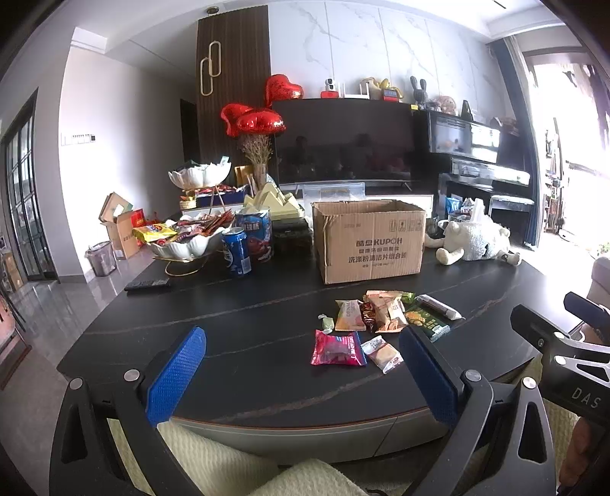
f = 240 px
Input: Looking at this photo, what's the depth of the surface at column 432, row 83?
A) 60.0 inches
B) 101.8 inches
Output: A) 60.0 inches
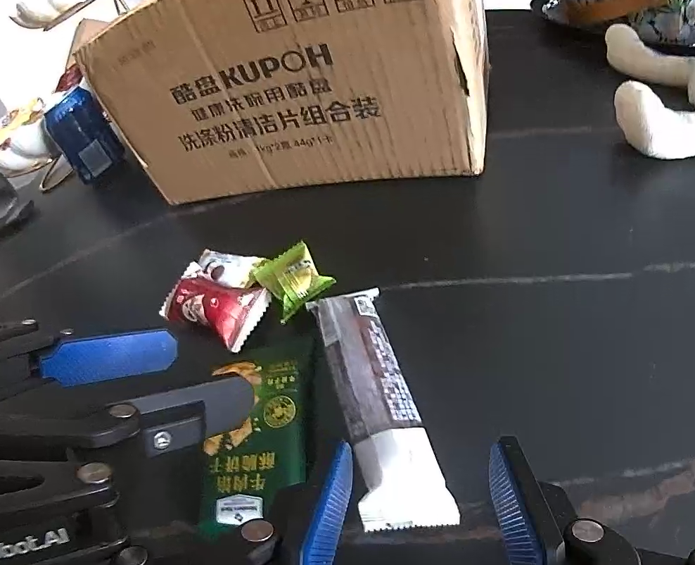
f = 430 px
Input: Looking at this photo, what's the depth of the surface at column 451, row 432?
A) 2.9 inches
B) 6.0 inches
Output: B) 6.0 inches
